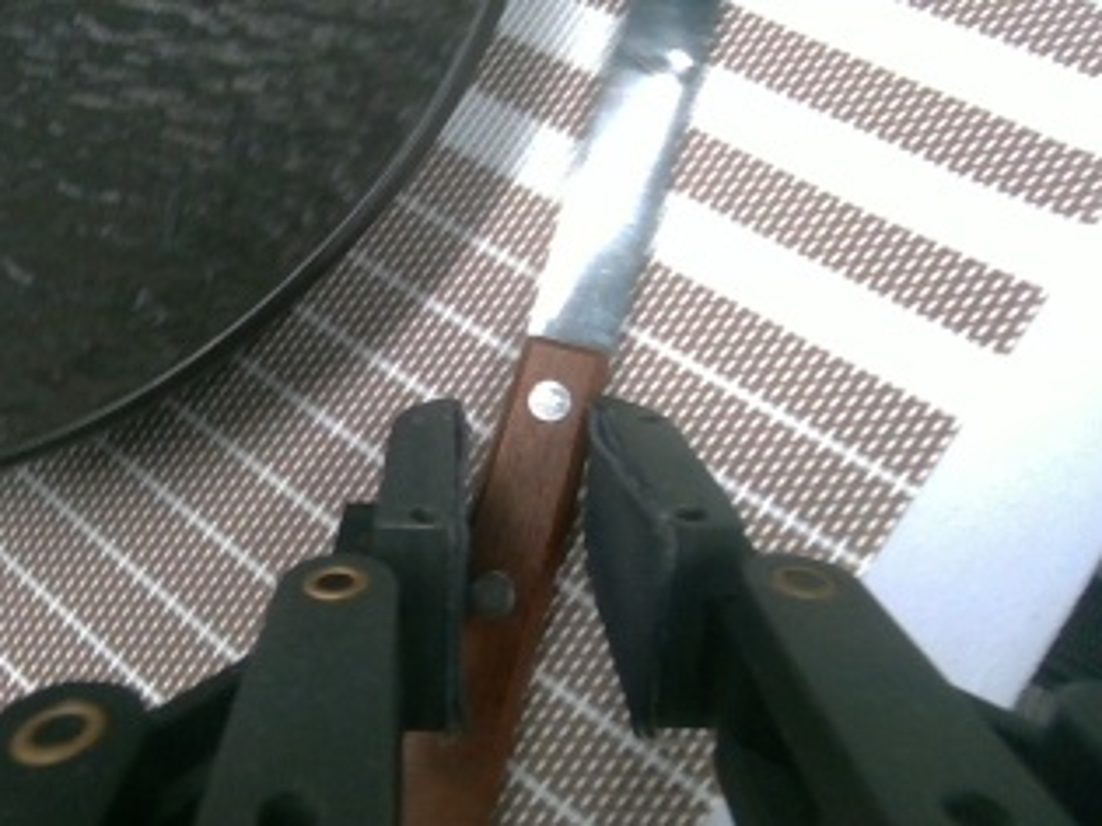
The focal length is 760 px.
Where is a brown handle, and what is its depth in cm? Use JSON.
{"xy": [456, 764], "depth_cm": 9.2}
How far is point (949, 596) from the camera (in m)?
0.10
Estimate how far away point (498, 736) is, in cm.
9.2
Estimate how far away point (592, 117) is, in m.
0.13
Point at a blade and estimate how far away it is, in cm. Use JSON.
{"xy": [662, 50], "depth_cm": 12.6}
